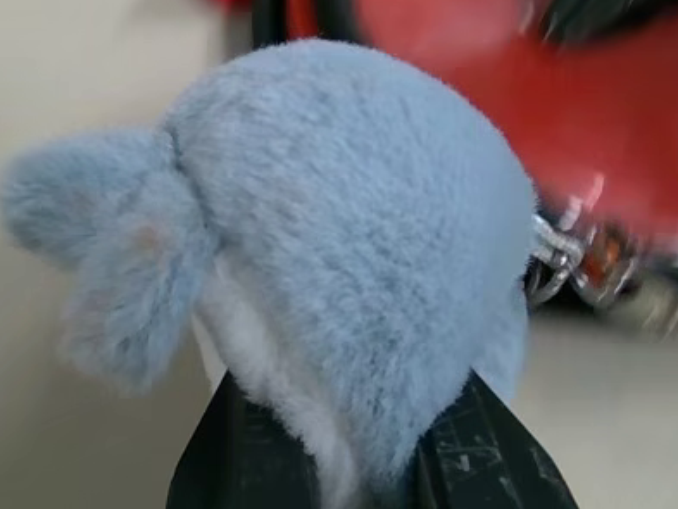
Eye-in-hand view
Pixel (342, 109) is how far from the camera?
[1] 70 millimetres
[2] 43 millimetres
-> 1
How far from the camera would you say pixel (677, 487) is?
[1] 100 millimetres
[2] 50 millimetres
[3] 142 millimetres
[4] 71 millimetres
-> 3
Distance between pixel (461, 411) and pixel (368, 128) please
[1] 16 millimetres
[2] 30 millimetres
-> 2
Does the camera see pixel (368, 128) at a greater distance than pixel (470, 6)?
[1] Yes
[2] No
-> 2
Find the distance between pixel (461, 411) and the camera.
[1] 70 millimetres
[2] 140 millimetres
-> 1
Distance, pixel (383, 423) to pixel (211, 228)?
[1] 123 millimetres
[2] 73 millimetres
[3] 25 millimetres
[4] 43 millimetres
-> 3
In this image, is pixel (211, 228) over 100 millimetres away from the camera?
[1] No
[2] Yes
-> 1
